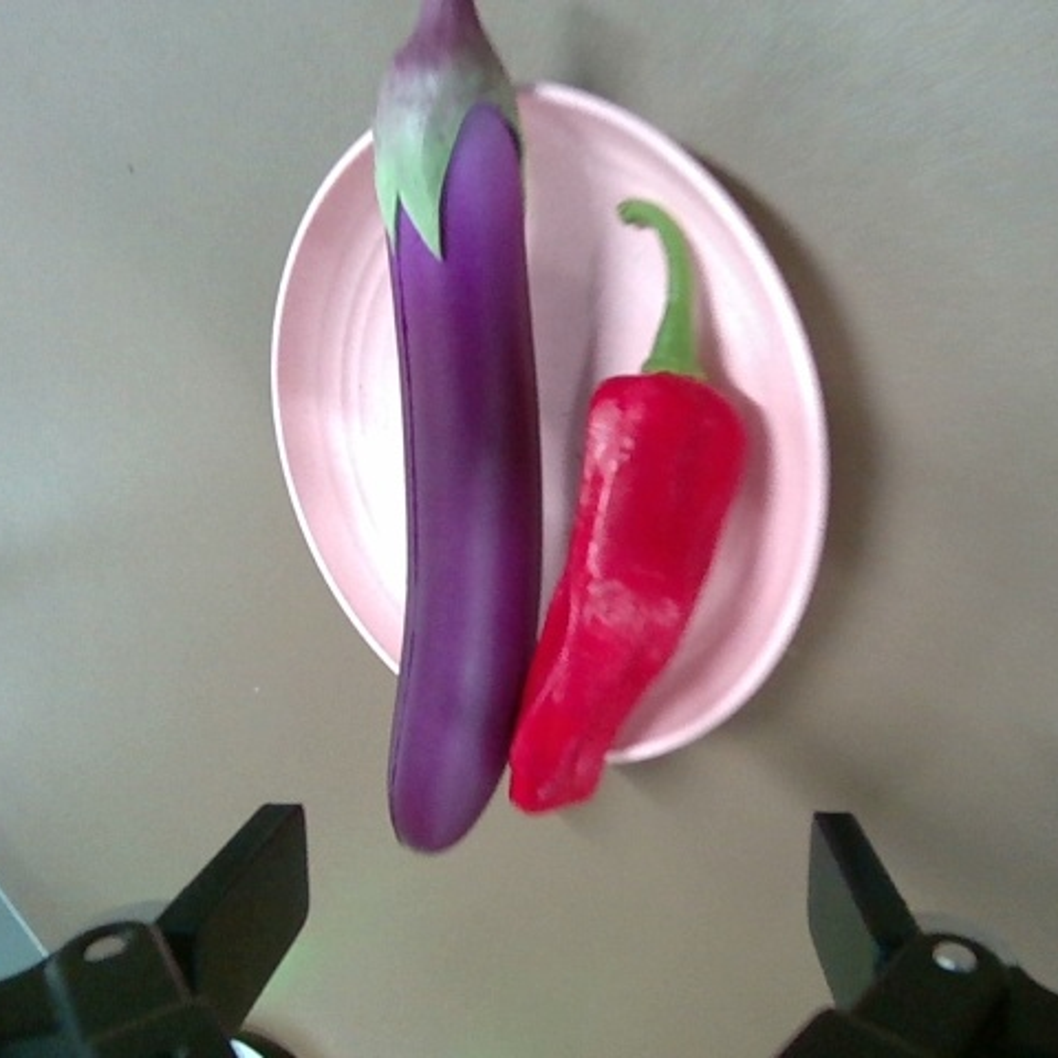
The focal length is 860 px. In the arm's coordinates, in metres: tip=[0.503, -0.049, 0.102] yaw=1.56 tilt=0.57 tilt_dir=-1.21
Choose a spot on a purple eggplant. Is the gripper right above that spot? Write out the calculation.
Purple eggplant: pixel (446, 111)
Where the gripper would land: (734, 687)
Error right in the picture ≈ -0.060 m
Error up in the picture ≈ 0.145 m
Picture right, in the arm's axes = (cos(yaw), sin(yaw)) = (cos(1.56), sin(1.56)) = (0.011, 1.000)
Picture up, in the arm's axes = (-sin(yaw), cos(yaw)) = (-1.000, 0.011)
Move = error right · picture right + error up · picture up = -0.060 · (0.011, 1.000) + 0.145 · (-1.000, 0.011) = (-0.146, -0.058) m
Goal = tip + move = (0.503, -0.049) + (-0.146, -0.058) = (0.357, -0.107) m
Length of the move = √((-0.146)² + (-0.058)²) = 0.157 m
Lined up (within 0.02 m)? 0.157 ≥ 0.02, so no
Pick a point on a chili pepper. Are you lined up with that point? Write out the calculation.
Chili pepper: pixel (666, 439)
Where the gripper would land: (734, 687)
Error right in the picture ≈ -0.013 m
Error up in the picture ≈ 0.070 m
Picture right, in the arm's axes = (cos(yaw), sin(yaw)) = (cos(1.56), sin(1.56)) = (0.011, 1.000)
Picture up, in the arm's axes = (-sin(yaw), cos(yaw)) = (-1.000, 0.011)
Move = error right · picture right + error up · picture up = -0.013 · (0.011, 1.000) + 0.070 · (-1.000, 0.011) = (-0.070, -0.012) m
Goal = tip + move = (0.503, -0.049) + (-0.070, -0.012) = (0.433, -0.061) m
Length of the move = √((-0.070)² + (-0.012)²) = 0.071 m
Lined up (within 0.02 m)? 0.071 ≥ 0.02, so no
